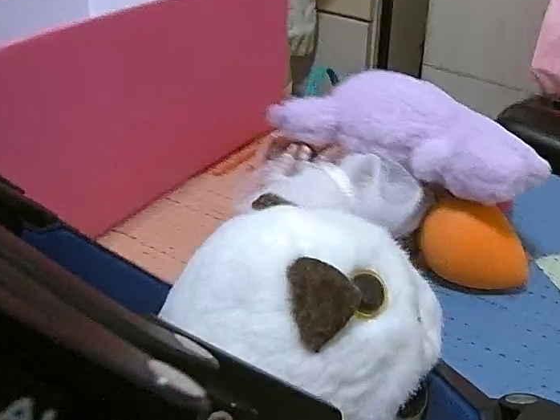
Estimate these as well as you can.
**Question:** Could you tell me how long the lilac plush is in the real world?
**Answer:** 10.3 cm.

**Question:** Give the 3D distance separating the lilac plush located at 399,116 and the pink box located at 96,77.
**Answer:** 13.4 cm.

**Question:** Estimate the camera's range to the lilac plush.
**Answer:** 24.3 cm.

